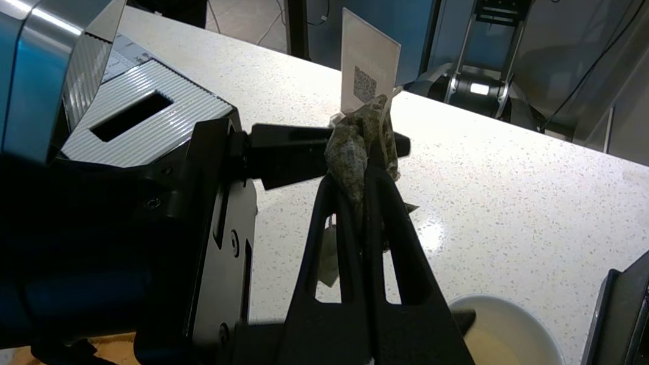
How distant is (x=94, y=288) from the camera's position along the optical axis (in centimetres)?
12.3

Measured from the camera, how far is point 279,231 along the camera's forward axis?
452mm

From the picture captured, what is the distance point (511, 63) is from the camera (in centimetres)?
117.6

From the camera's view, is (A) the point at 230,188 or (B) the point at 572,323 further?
(B) the point at 572,323

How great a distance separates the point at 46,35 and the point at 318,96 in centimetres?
52.1

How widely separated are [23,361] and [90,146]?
196mm

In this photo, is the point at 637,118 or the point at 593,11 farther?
the point at 593,11

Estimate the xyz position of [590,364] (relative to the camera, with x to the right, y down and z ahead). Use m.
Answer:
(0.231, 0.158, 0.333)

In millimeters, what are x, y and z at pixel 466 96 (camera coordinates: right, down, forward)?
(444, -268, 1240)

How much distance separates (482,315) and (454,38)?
1.615m

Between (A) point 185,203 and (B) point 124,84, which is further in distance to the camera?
(B) point 124,84

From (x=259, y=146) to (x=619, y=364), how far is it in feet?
1.033

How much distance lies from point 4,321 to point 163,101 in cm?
27.7

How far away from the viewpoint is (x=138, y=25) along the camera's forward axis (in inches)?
30.26

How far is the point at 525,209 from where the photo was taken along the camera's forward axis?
1.520 feet

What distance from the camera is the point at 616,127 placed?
43.23 inches

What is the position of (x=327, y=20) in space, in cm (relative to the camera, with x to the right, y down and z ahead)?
(1.3, -75.1, 184.5)

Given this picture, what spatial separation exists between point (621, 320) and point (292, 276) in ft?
0.980

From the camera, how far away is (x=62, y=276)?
123 millimetres

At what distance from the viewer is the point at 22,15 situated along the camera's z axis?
0.096 m

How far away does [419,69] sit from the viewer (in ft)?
6.037

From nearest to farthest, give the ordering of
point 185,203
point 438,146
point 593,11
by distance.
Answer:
point 185,203 → point 438,146 → point 593,11

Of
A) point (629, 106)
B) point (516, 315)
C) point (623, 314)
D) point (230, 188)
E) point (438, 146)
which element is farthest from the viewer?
point (629, 106)
